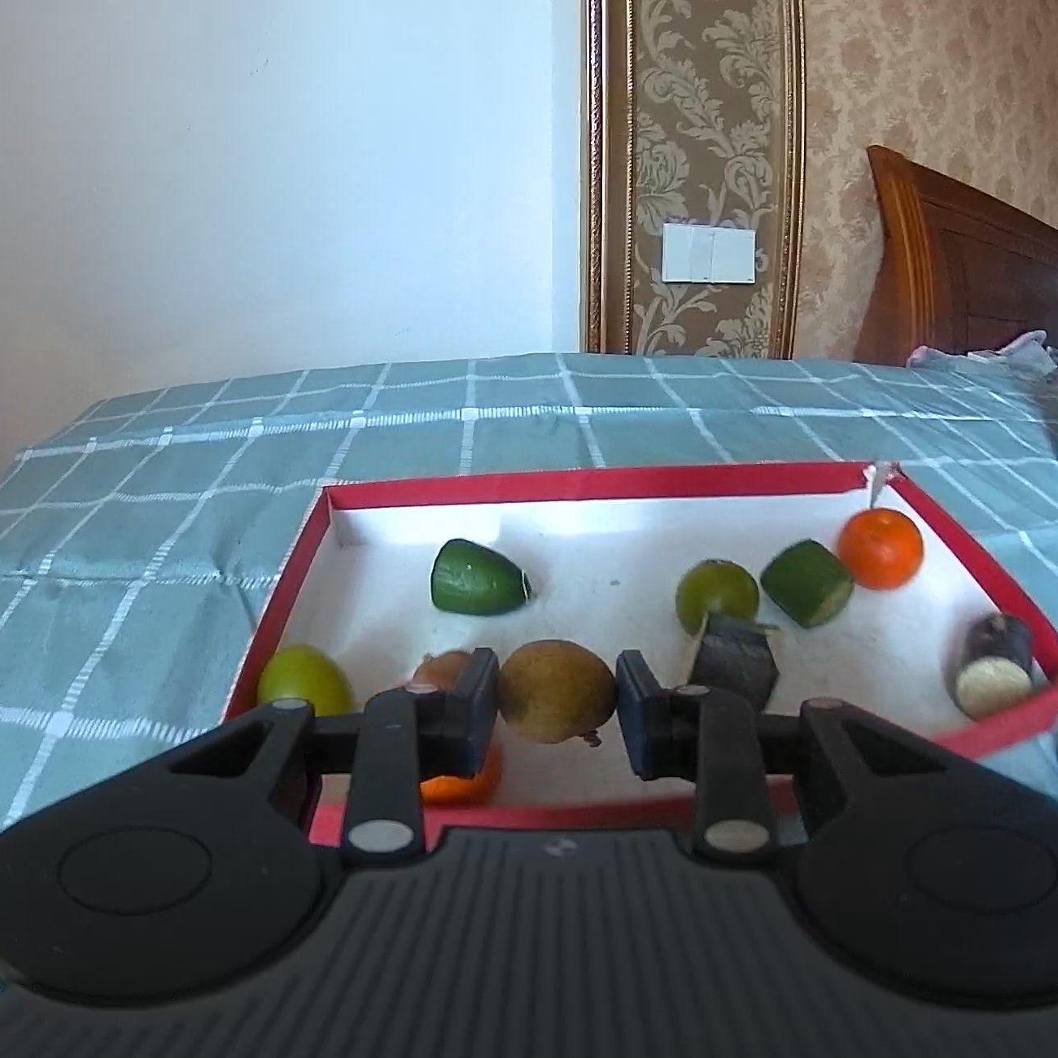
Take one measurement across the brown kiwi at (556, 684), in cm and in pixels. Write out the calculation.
True size ≈ 2.5 cm
Endpoints: (552, 639), (562, 742)
Size in pixels = √((562 − 552)² + (742 − 639)²) = 103 px
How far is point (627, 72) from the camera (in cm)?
66.6
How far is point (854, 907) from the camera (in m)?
0.044
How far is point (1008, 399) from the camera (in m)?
0.600
